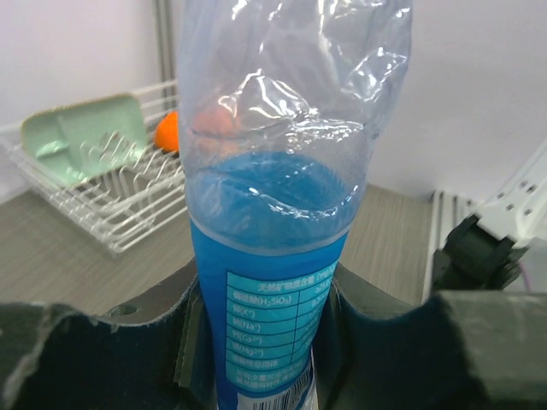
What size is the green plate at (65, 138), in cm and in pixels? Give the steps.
Physical size ≈ 21.3 cm
Edges: (29, 154), (145, 129)
Size in pixels = √((145 − 29)² + (154 − 129)²) = 119 px
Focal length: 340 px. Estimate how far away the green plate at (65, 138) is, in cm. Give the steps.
Distance = focal length × physical size ÷ size in pixels = 340 × 21.3 ÷ 119 = 60.9 cm
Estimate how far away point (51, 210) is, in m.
0.576
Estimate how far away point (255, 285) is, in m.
0.078
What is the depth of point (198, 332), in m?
0.080
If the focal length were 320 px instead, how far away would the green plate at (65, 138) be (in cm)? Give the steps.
Distance = focal length × physical size ÷ size in pixels = 320 × 21.3 ÷ 119 = 57.3 cm
